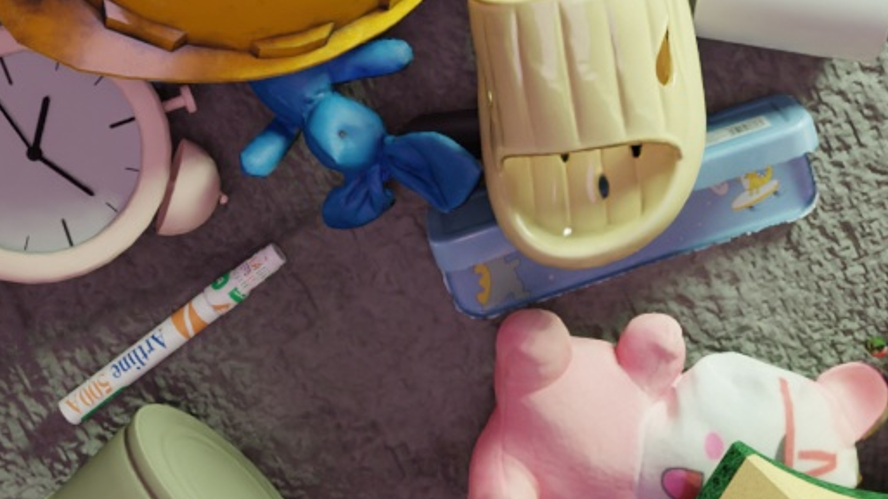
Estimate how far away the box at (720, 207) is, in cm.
83.8
